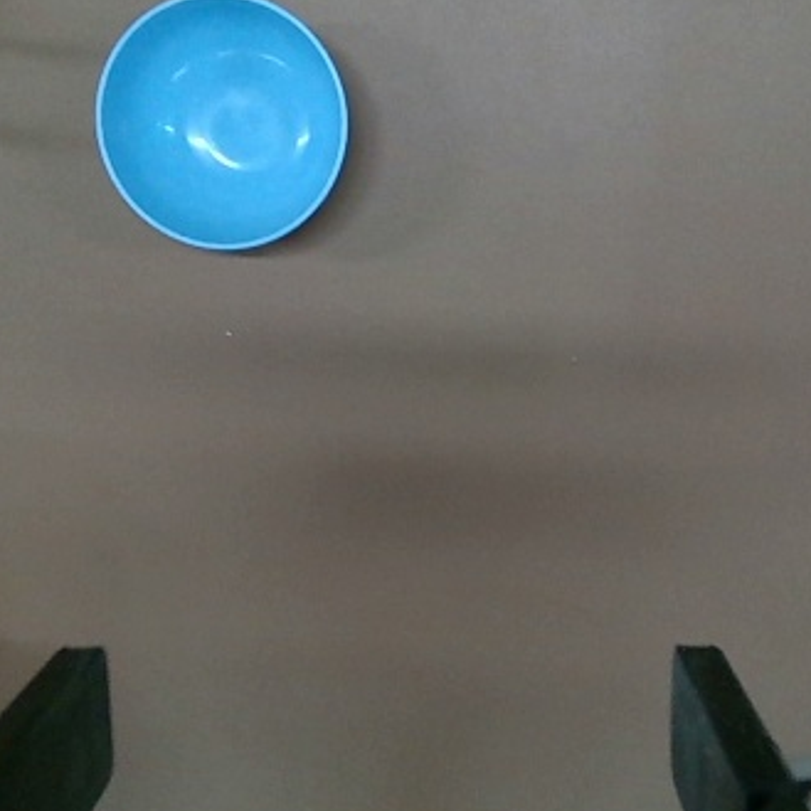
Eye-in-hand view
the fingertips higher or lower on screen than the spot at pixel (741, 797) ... higher
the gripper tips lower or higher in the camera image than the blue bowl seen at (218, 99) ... lower
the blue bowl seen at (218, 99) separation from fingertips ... 43.1 centimeters
